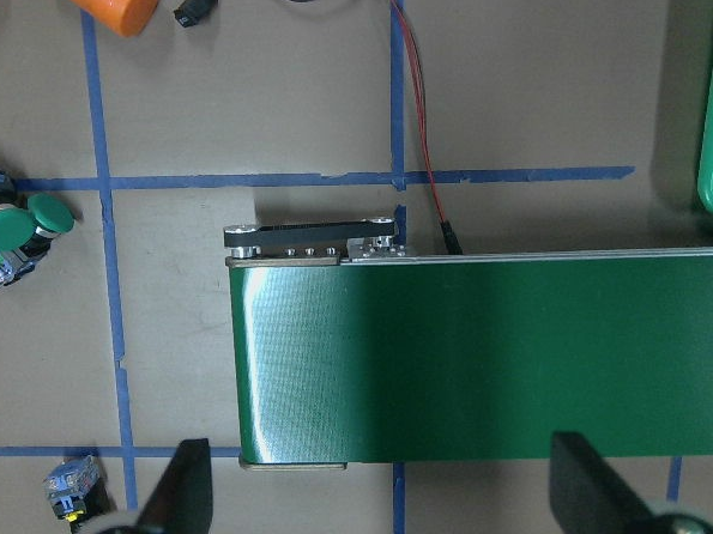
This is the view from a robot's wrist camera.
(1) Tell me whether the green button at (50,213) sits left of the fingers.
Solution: Yes.
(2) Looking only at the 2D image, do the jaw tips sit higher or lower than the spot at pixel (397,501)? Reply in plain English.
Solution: The jaw tips are higher in the 2D image.
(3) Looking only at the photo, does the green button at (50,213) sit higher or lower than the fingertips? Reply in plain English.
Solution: The green button at (50,213) is higher in the photo.
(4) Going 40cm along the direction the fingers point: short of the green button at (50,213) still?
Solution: No.
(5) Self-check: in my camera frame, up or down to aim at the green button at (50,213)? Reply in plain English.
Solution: For the fingers to point right at the green button at (50,213), the wrist-cam view says move up.
